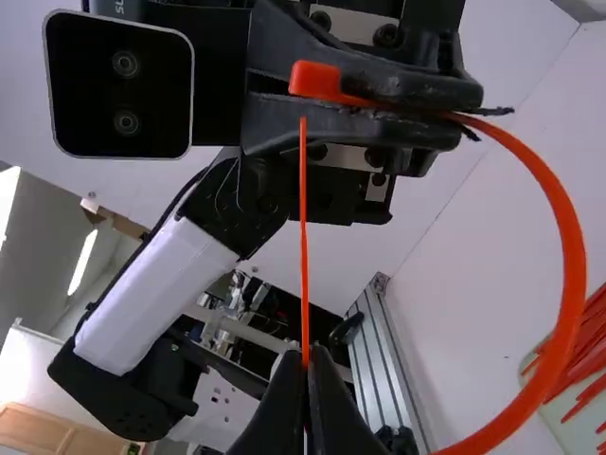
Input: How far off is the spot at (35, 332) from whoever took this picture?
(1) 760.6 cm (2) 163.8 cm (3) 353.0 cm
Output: (3)
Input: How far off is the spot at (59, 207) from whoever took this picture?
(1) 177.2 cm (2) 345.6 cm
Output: (2)
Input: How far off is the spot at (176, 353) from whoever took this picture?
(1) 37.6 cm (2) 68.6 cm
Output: (1)
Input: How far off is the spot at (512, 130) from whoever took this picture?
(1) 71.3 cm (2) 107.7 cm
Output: (1)
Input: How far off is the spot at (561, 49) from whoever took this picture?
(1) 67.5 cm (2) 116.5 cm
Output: (1)
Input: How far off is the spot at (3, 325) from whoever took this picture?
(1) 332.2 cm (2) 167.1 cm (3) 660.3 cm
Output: (1)
